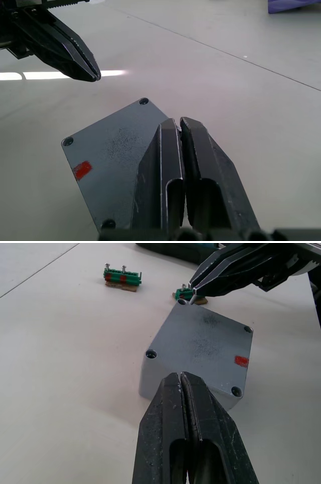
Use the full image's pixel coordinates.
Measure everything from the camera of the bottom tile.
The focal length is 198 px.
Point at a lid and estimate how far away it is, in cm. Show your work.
Position in the image: (200, 343)
Edge pixels: (148, 348), (248, 363)
Size in the image = sqrt((248 - 148)^2 + (363 - 348)^2) = 101 px
Real size: about 7.2 cm
Distance = focal length * real size / size in the image = 198 * 7.2 / 101 = 14.1 cm
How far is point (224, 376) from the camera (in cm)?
13.0
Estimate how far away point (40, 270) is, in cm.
24.6
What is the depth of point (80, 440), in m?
0.136
